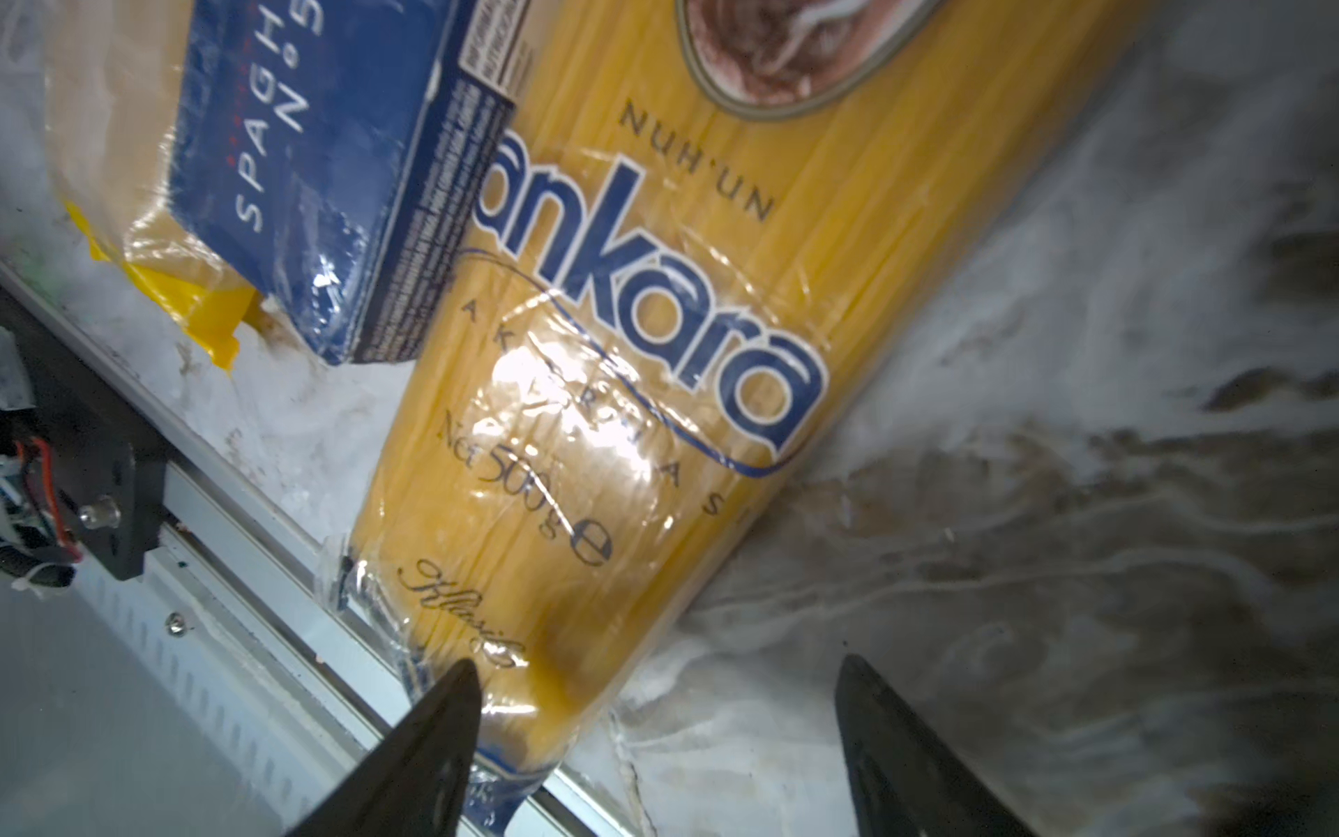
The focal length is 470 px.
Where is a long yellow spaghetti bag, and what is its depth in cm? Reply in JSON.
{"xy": [755, 164], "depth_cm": 7.2}
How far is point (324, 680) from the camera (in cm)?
17.9
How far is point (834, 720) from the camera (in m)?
0.11
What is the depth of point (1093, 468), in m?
0.08
